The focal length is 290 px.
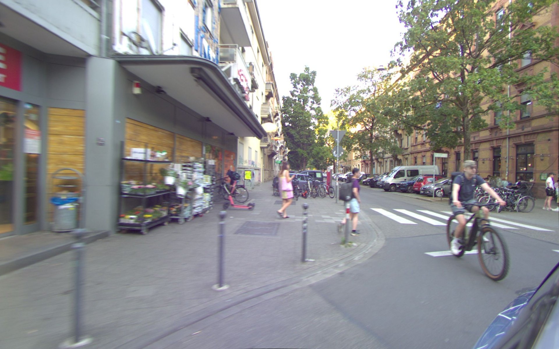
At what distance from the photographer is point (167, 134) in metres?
8.48

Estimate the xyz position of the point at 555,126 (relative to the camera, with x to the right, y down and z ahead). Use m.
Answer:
(17.28, -2.68, 17.85)

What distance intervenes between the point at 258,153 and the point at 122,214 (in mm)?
23817

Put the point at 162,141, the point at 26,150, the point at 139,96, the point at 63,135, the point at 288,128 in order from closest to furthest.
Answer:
the point at 26,150, the point at 63,135, the point at 139,96, the point at 162,141, the point at 288,128

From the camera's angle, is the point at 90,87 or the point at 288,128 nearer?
the point at 90,87

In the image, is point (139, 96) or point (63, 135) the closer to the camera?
point (63, 135)

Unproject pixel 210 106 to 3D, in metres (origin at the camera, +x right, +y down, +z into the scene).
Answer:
(-2.28, -2.19, 10.20)

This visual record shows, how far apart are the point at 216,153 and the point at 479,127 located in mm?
19976

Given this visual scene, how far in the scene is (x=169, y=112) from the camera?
336 inches

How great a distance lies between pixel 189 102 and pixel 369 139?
32467 millimetres

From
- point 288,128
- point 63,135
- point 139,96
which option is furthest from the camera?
point 288,128

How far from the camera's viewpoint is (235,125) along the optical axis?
47.5 ft

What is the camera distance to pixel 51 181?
5620mm

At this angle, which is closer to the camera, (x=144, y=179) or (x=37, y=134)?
(x=37, y=134)

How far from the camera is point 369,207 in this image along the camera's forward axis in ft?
41.0

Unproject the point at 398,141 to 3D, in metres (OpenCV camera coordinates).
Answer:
(19.62, -4.57, 46.28)

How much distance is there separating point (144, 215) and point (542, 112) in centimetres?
2451

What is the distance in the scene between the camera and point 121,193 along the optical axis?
5.98 meters

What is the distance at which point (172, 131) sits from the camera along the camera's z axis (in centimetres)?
879

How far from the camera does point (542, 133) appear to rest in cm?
1899

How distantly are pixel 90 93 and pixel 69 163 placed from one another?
4.57ft

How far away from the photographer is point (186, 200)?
8.15m

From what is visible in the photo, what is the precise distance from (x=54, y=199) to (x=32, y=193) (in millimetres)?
891
